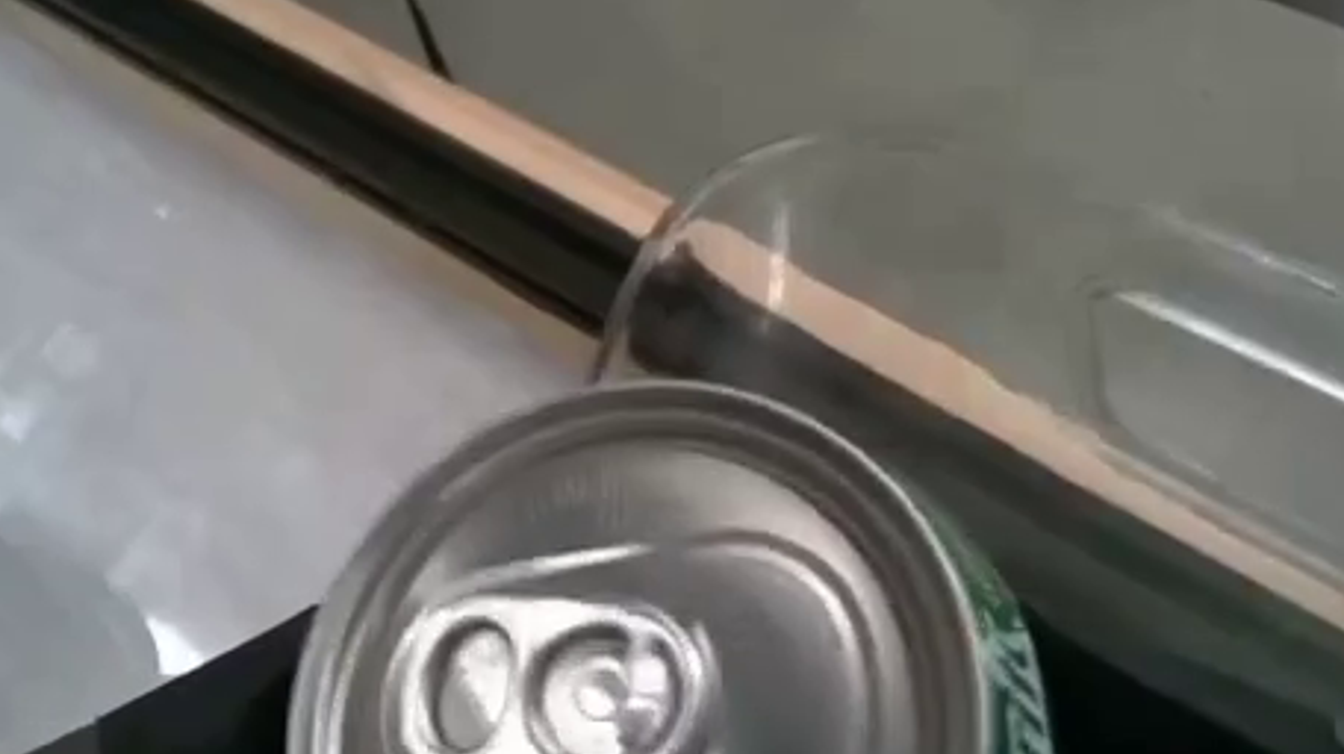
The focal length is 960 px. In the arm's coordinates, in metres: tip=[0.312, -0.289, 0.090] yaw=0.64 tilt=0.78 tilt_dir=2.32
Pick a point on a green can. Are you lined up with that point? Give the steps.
Green can: at (641, 726)
Where the gripper would land if lowered straight down: (690, 636)
Gap right in the image ~ -0.004 m
Gap up in the image ~ -0.015 m
Image right, in the arm's axes = (cos(yaw), sin(yaw)) = (cos(0.64), sin(0.64)) = (0.802, 0.597)
Image up, in the arm's axes = (-sin(yaw), cos(yaw)) = (-0.597, 0.802)
Move = gap right * image right + gap up * image up = -0.004 * (0.802, 0.597) + (-0.015) * (-0.597, 0.802) = (0.006, -0.014) m
Target = tip + move = (0.312, -0.289) + (0.006, -0.014) = (0.318, -0.303) m
Length of the move = sqrt(0.006**2 + (-0.014)**2) = 0.015 m
Lined up (within 0.02 m)? 0.015 < 0.02, so yes
